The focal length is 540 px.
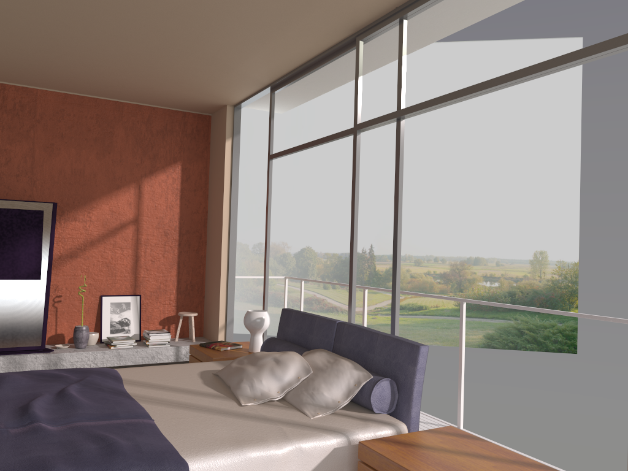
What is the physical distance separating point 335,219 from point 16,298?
18.3 metres

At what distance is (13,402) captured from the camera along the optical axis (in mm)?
2791

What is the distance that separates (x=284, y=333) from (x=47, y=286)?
302cm

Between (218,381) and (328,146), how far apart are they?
67.9ft

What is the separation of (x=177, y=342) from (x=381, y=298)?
17.1 metres

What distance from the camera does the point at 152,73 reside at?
5.50 metres

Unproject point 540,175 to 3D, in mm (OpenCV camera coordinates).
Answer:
(9166, -2419, 21998)

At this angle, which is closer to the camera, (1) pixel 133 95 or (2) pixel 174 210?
(1) pixel 133 95

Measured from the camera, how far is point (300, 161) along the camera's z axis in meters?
23.8

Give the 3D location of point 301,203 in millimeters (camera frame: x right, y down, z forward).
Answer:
(-548, -1403, 23702)

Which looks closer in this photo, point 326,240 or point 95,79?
point 95,79

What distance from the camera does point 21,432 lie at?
7.67ft

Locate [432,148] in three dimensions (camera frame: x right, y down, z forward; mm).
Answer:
(4973, -3637, 22791)

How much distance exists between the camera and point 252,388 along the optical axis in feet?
10.2

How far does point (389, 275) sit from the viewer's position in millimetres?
22939

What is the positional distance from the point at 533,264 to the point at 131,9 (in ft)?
68.3

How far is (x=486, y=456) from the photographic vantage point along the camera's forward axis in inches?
91.6

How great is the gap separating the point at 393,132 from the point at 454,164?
2.86 meters

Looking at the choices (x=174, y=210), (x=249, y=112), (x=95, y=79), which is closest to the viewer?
(x=95, y=79)

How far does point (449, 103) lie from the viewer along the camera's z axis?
3.41m

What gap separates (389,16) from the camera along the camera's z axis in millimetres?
3925

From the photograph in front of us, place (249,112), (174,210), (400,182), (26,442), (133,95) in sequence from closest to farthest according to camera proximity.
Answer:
(26,442) < (400,182) < (133,95) < (174,210) < (249,112)

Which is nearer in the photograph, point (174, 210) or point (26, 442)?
point (26, 442)
